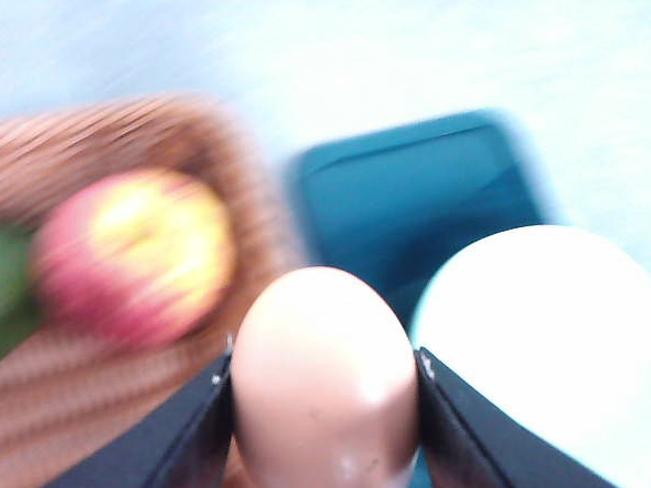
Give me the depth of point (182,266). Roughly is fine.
8 inches.
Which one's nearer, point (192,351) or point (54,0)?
It's point (192,351).
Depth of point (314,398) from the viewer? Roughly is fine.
Somewhere near 4 inches.
